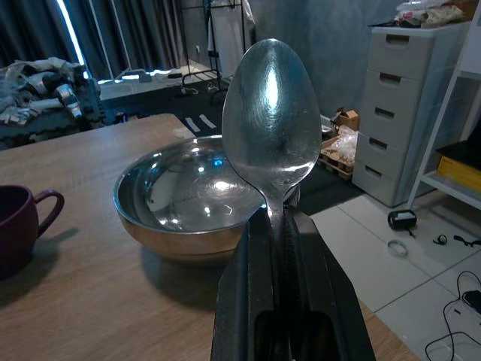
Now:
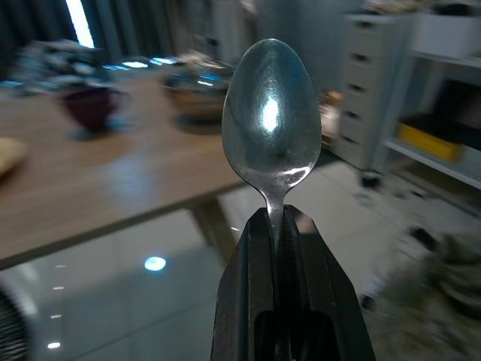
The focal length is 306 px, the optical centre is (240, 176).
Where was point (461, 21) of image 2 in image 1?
out of view
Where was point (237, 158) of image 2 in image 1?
moved
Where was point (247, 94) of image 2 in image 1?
moved
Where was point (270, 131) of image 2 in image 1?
moved
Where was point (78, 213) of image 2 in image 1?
out of view
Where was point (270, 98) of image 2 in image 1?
moved
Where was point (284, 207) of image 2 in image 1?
on the gripper
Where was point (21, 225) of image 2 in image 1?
out of view
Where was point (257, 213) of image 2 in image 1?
on the gripper
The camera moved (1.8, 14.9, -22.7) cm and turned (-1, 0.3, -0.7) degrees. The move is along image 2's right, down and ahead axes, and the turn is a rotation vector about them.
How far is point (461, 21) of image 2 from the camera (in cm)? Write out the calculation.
Same point in image 1: out of view, so can't triangulate
Depth ≈ 105.0 cm
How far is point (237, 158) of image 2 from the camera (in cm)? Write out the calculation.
Same point in image 1: it moved, so can't triangulate
Depth ≈ 12.6 cm
